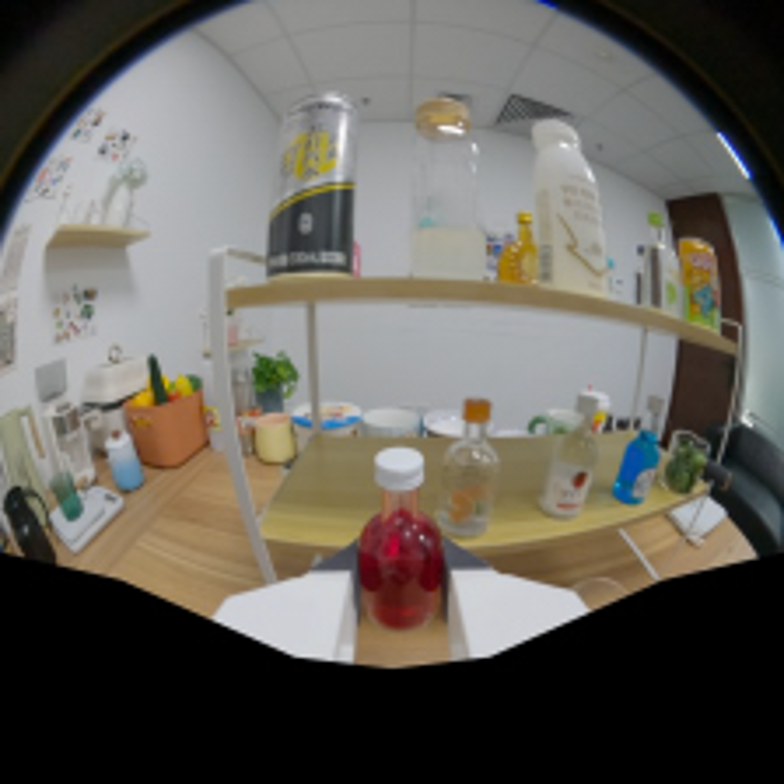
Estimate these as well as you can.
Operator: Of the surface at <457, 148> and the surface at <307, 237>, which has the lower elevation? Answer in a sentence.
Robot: The surface at <307, 237> is lower.
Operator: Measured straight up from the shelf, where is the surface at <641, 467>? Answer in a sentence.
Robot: Its height is 4.1cm.
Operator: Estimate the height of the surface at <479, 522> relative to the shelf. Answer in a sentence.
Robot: It's 1.7cm up.
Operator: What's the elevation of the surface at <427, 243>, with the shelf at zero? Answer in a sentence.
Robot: Its height is 19.2cm.
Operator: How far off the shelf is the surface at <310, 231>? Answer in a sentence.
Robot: Its height is 19.8cm.
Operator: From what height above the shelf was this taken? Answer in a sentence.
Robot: The camera is at 15.1cm.
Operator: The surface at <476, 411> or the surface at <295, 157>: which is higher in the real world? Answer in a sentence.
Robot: The surface at <295, 157> is higher.
